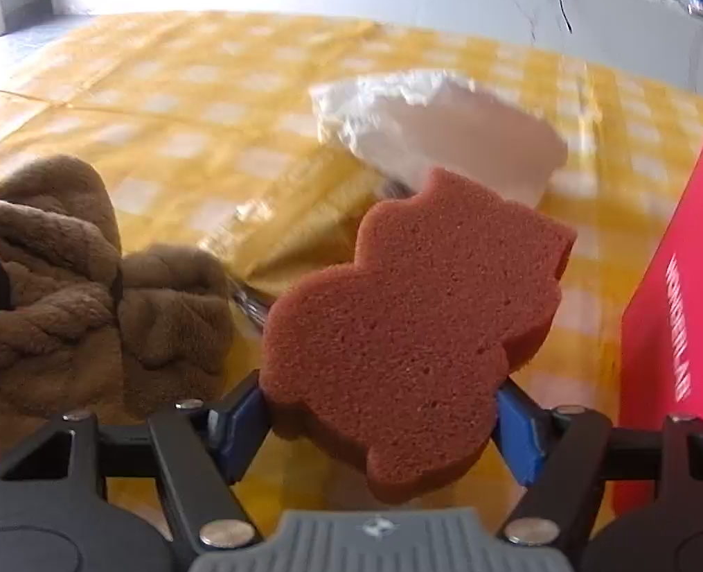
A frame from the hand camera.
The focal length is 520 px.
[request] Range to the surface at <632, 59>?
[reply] Estimated at 1389mm.
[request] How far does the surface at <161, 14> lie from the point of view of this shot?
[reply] 563mm from the camera.
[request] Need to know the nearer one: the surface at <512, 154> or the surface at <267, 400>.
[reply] Closer: the surface at <267, 400>
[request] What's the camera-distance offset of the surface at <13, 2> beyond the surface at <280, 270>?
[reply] 1588mm more distance.
